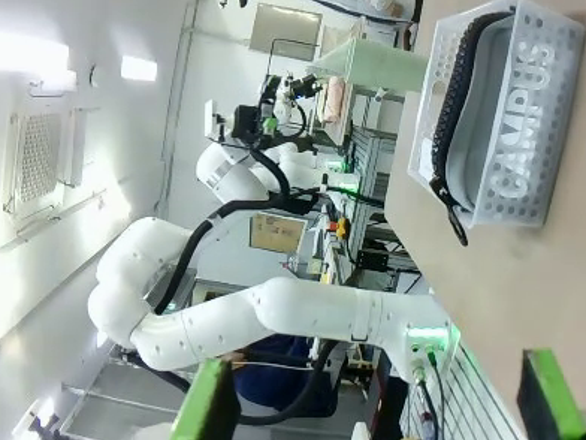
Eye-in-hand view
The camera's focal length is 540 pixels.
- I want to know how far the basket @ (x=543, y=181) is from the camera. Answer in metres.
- 0.453 m from the camera.
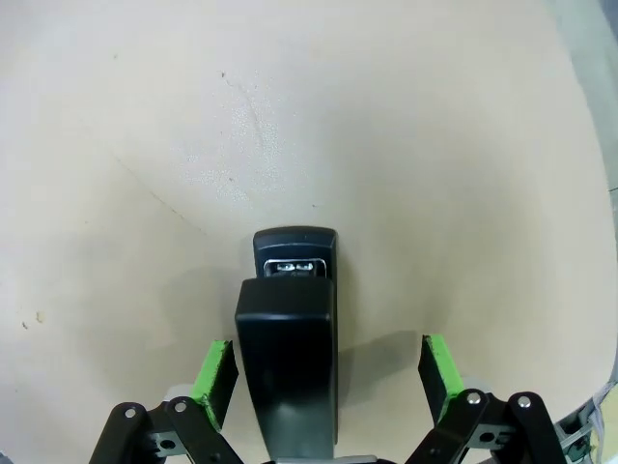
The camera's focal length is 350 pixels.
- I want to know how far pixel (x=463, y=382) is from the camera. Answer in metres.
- 0.102 m from the camera.
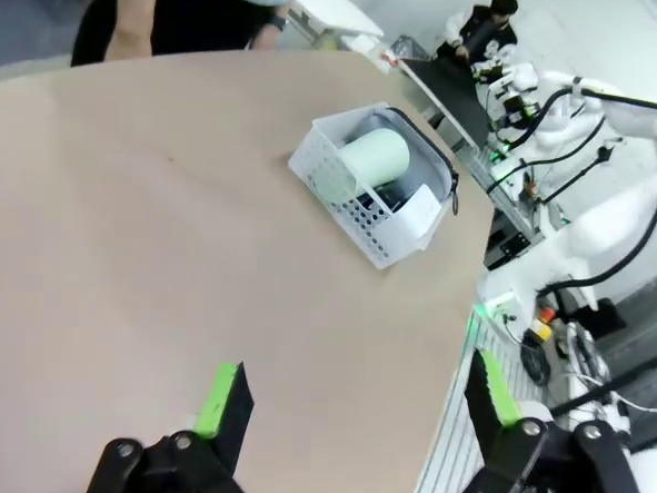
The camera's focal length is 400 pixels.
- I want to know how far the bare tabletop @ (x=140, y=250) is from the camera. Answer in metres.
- 0.323 m from the camera.
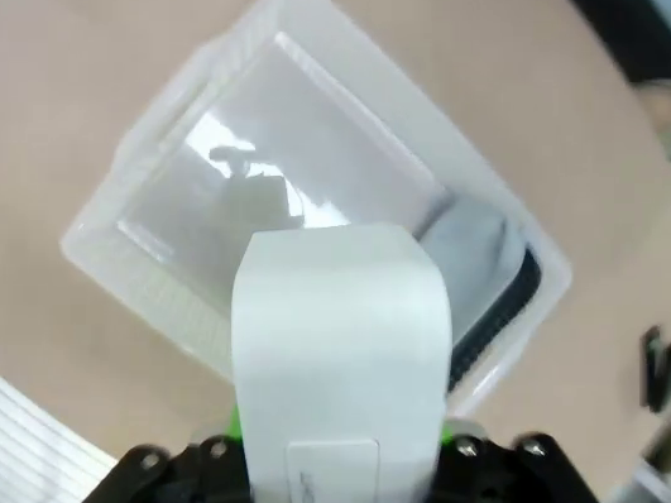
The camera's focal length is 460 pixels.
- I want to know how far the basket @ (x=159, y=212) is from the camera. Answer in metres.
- 0.314 m from the camera.
